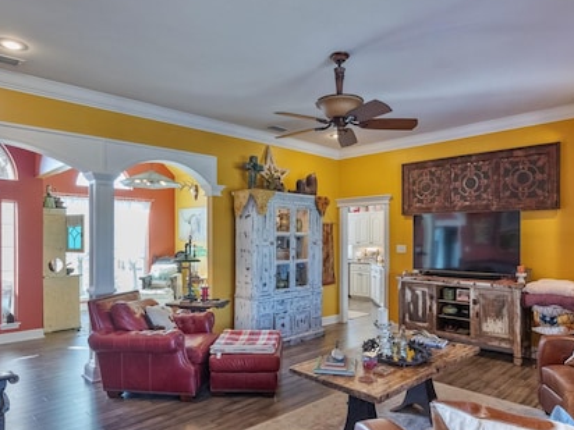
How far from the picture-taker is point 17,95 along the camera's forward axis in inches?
150

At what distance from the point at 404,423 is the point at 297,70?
9.87ft

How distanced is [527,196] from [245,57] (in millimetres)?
3684

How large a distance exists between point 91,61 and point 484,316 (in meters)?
4.82

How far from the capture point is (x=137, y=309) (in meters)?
3.96

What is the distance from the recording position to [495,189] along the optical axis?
5187 millimetres

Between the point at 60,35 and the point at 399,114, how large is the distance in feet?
11.4

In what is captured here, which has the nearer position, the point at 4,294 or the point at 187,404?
the point at 187,404

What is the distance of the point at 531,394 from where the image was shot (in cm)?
368

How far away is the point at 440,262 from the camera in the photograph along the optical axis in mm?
5472

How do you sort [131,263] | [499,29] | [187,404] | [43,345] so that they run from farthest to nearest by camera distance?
[131,263]
[43,345]
[187,404]
[499,29]

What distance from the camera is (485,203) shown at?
5255mm

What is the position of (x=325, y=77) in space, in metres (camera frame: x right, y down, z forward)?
(0.35, -1.23, 3.79)

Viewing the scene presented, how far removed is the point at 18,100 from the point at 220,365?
2992mm

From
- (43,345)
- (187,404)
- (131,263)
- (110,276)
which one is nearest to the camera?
(187,404)

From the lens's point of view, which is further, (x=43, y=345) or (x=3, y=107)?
(x=43, y=345)

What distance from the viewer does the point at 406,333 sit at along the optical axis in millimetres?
3493

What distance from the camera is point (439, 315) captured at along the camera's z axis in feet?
17.3

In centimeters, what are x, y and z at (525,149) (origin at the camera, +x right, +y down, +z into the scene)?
(285, -77, 498)

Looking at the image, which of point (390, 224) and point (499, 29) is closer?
point (499, 29)

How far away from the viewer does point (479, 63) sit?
11.5 ft

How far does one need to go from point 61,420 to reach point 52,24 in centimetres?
293

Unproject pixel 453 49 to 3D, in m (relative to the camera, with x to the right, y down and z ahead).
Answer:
(1.28, -1.26, 3.24)
